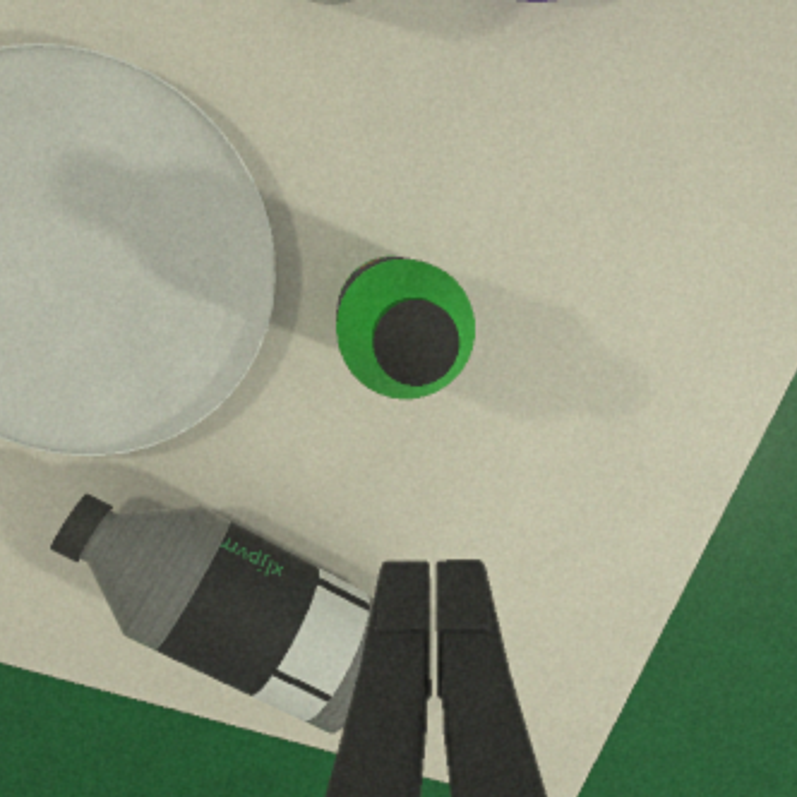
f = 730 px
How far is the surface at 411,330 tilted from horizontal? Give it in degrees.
0 degrees
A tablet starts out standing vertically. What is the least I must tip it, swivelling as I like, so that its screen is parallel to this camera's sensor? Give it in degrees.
77 degrees
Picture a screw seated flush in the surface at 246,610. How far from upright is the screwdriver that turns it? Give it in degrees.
27 degrees
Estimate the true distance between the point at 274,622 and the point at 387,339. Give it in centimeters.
15.6 cm
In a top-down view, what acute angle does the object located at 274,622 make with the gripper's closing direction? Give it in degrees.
34 degrees
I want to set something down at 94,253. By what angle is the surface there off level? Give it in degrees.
0 degrees
